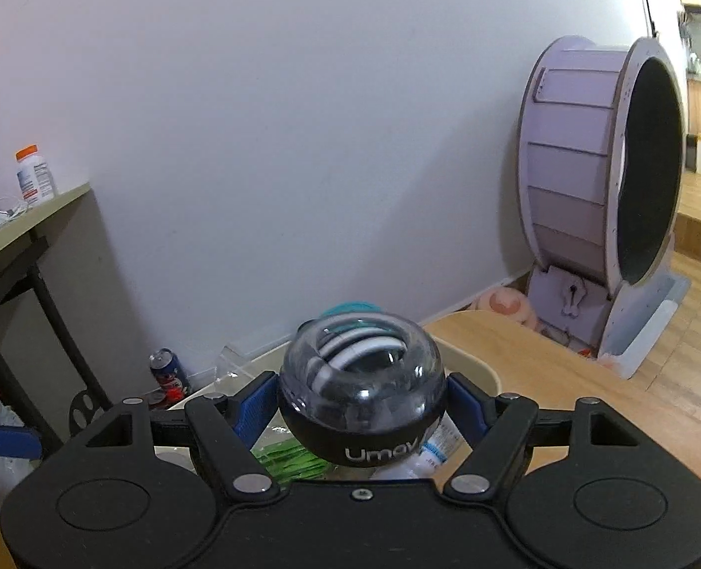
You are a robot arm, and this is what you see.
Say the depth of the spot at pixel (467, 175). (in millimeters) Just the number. 942
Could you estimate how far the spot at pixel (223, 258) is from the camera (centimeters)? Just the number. 73.3
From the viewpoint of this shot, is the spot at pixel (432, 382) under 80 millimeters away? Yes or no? No
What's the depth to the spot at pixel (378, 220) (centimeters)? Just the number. 87.2
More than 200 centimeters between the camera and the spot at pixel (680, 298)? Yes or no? No
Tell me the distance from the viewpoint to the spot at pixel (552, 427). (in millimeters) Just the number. 79
